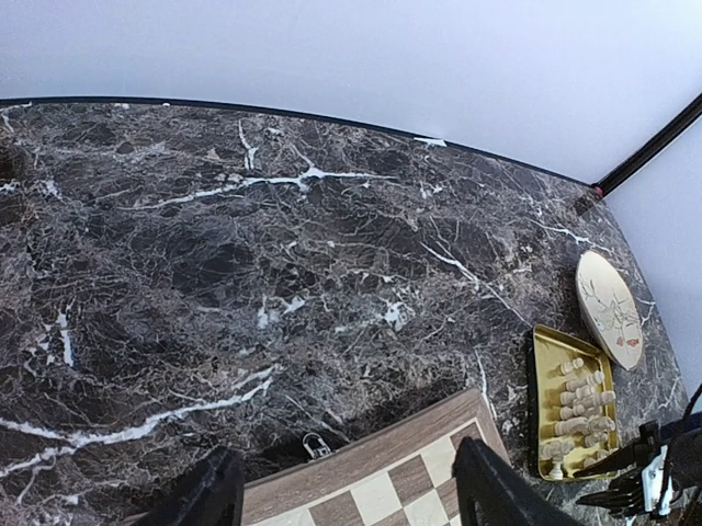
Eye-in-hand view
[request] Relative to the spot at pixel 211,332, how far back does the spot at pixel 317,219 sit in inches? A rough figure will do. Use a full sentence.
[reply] Relative to the spot at pixel 211,332, the spot at pixel 317,219 is further back by 4 inches.
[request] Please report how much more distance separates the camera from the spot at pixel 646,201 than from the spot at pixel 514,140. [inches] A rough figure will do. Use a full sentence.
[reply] With the spot at pixel 514,140 set to zero depth, the spot at pixel 646,201 sits at 5 inches.
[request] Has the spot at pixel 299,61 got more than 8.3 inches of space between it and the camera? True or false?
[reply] true
